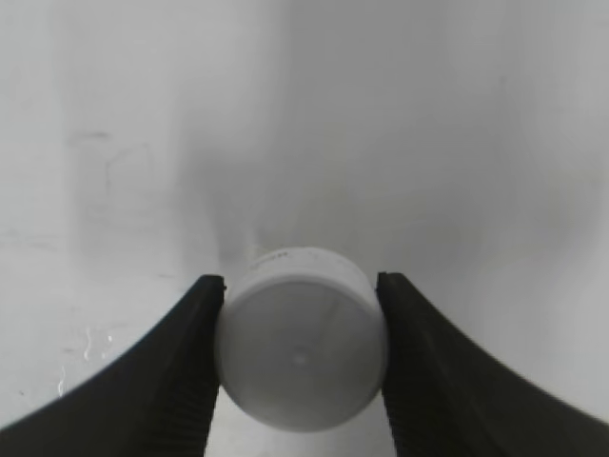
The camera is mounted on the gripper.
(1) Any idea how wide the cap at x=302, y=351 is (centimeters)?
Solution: ~3.7 centimeters
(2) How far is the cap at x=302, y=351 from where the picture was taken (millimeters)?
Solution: ~102 millimeters
